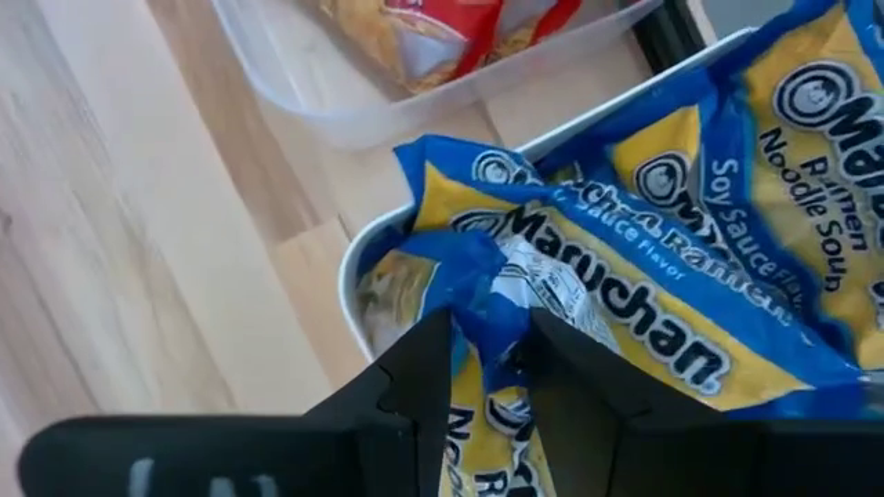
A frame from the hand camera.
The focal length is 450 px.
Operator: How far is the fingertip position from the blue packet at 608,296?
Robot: 4 cm
